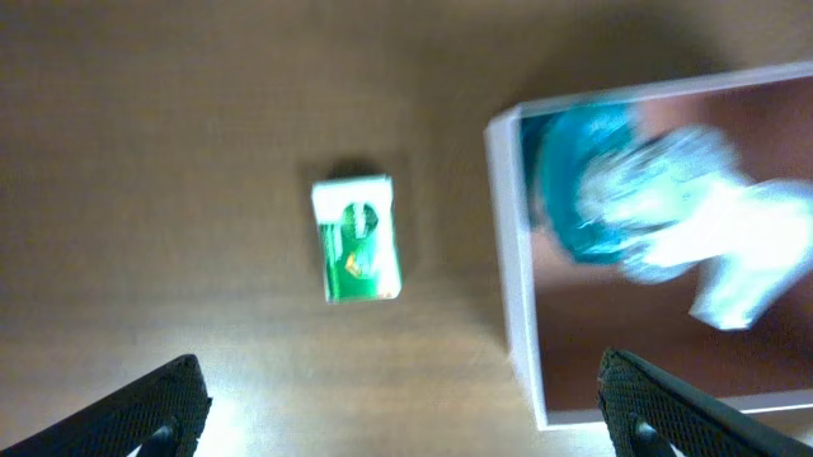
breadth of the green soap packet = 5.3 cm
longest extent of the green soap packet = 9.0 cm
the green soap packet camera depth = 29.8 cm
